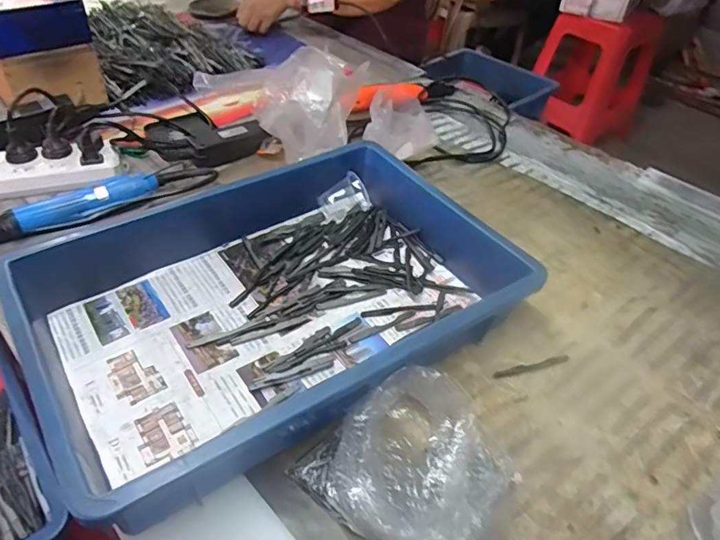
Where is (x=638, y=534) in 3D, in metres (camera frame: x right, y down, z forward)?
(0.216, 0.206, 0.392)

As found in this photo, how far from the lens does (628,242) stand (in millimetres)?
649

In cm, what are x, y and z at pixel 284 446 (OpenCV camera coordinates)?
(-6.2, 14.5, 40.1)

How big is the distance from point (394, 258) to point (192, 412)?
0.28 m

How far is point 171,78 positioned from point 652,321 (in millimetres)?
781

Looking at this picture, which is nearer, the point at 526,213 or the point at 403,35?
the point at 526,213

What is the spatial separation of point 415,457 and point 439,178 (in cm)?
42.5

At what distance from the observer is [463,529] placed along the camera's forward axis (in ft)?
1.18

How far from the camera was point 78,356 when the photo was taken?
0.45 m

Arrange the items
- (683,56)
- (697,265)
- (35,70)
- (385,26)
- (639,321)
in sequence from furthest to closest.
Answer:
(683,56), (385,26), (35,70), (697,265), (639,321)

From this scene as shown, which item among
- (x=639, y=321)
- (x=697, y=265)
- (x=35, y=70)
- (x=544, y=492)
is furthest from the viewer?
(x=35, y=70)

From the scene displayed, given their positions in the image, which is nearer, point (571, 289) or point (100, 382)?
point (100, 382)

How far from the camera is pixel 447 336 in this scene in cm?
42.2

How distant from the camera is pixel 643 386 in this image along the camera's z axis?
1.601 ft

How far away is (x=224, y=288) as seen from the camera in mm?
524

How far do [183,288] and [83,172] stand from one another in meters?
0.24

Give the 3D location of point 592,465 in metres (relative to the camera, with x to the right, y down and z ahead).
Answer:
(0.195, 0.165, 0.425)

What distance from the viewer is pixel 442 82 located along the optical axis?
877 mm

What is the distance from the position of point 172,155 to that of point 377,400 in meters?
0.47

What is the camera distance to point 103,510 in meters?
0.28

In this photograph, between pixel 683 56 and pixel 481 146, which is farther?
pixel 683 56

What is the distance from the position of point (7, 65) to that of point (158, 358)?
1.667ft

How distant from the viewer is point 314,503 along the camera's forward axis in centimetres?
37.9
